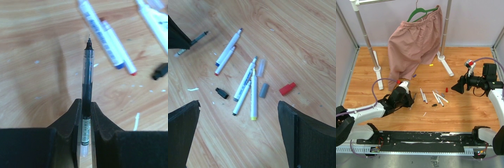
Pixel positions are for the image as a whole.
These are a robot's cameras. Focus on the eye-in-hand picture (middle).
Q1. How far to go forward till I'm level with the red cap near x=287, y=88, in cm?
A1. 10.8 cm

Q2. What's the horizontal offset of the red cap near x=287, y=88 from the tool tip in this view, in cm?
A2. right 9.1 cm

